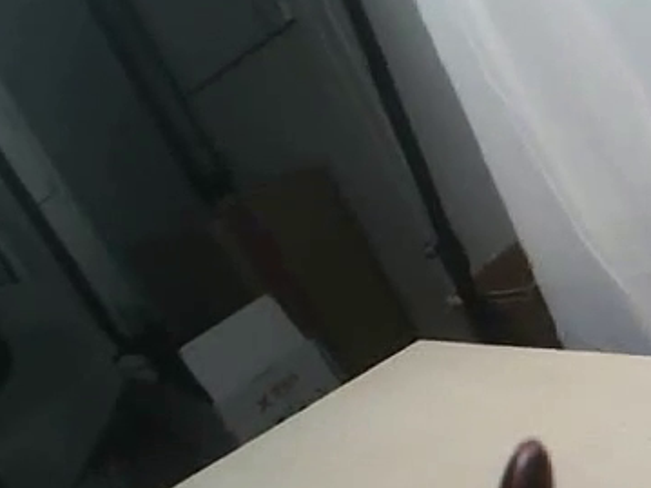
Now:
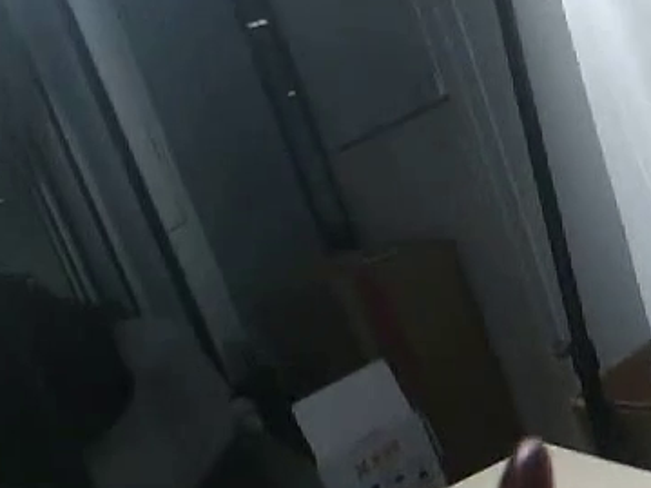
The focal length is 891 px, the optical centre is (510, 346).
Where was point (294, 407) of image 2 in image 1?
[182, 351]
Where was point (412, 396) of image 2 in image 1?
[306, 328]
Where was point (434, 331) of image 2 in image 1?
[320, 261]
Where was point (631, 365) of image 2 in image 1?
[505, 259]
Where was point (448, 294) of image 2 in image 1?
[329, 223]
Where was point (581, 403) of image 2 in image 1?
[458, 301]
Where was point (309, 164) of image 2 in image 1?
[167, 107]
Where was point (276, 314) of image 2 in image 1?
[156, 267]
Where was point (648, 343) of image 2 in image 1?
[520, 237]
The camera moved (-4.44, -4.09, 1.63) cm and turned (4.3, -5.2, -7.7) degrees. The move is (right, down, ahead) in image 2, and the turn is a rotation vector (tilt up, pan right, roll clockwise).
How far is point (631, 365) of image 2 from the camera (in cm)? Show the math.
Match in image 1: (505, 259)
Lens distortion: small
Without the rotation = (505, 259) rotated by (-4.3, 5.2, 7.7) degrees = (593, 331)
Shift in x = 593 - 631 = -38 px
Pixels from centre = 593 - 510 = 83 px
Depth = (focal length * move right - pixels from centre * move ahead) / shift = (891 * (-4.44) - 83 * 1.63) / (-38) = (-3956.04 - 135.29) / (-38) = -4091.33 / (-38) = 107.7 cm
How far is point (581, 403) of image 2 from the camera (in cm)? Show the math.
Match in image 1: (458, 301)
Lens distortion: small
Without the rotation = (458, 301) rotated by (-4.3, 5.2, 7.7) degrees = (541, 367)
Shift in x = 541 - 581 = -40 px
Pixels from centre = 541 - 510 = 31 px
Depth = (focal length * move right - pixels from centre * move ahead) / shift = (891 * (-4.44) - 31 * 1.63) / (-40) = (-3956.04 - 50.53) / (-40) = -4006.57 / (-40) = 100.2 cm
